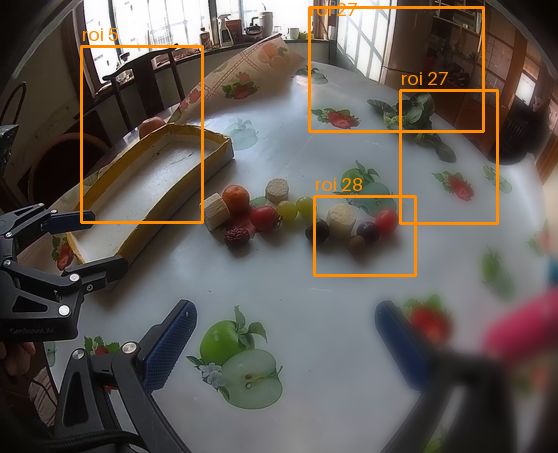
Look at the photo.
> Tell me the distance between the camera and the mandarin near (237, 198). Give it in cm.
About 25.4 cm
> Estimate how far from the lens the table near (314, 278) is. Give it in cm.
About 22.1 cm
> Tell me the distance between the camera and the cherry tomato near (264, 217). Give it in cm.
About 24.1 cm
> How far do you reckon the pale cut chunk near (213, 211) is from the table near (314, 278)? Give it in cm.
About 13.7 cm
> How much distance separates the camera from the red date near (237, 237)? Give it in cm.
About 23.4 cm
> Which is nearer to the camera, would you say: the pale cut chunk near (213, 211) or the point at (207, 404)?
The point at (207, 404)
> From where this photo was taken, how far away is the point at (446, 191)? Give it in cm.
About 27.6 cm
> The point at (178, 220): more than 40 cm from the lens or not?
No
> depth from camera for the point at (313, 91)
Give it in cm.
About 39.2 cm
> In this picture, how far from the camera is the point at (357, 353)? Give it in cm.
About 17.2 cm
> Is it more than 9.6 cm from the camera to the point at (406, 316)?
Yes
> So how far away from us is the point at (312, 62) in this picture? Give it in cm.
About 42.9 cm
